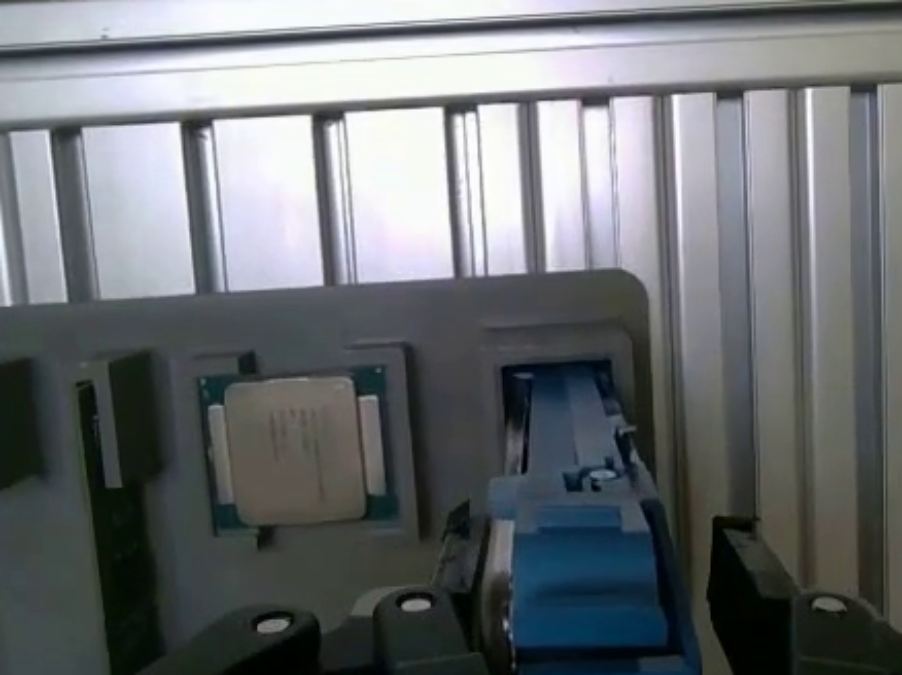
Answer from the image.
Measure the width of the square processor chip from the image. (in millimetres) -> 50
How far from the holder tray near column 289, row 330 is the square processor chip near column 299, row 449 (millimetres)? -> 35
